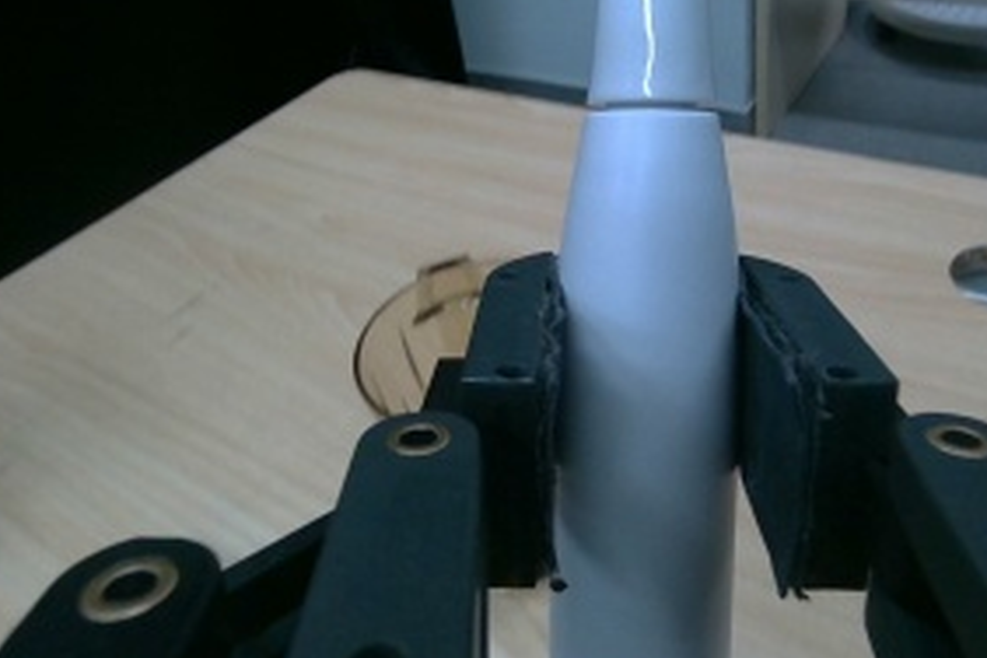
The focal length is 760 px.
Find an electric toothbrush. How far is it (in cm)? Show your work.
Position in the image: (645, 372)
Opposite edges: (561, 268), (736, 271)
Size in pixels = sqrt((736 - 561)**2 + (271 - 268)**2) = 175 px
True size ~ 2.2 cm
Depth = focal length * true size / size in pixels = 760 * 2.2 / 175 = 9.6 cm
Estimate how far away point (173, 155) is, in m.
1.312
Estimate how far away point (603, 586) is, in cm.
9.4
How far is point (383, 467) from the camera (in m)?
0.066
